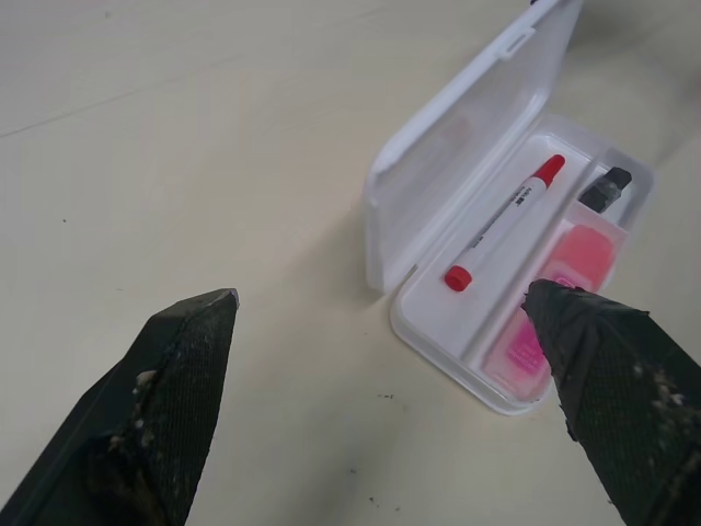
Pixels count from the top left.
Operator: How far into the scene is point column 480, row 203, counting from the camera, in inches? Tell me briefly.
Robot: Estimated at 10.5 inches.
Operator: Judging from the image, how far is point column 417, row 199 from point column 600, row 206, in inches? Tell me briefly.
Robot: Roughly 5.2 inches.
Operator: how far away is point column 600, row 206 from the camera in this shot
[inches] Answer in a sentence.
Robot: That's 10.5 inches.
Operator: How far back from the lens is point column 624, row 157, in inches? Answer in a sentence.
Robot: It's about 11.7 inches away.
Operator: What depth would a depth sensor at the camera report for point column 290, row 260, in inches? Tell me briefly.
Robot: Estimated at 9.4 inches.
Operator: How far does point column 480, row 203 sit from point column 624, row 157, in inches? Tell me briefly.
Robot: About 4.8 inches, straight-line.
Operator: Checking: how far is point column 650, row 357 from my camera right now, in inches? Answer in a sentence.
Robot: I'd estimate 2.6 inches.
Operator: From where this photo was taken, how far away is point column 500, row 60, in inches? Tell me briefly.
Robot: Roughly 8.2 inches.
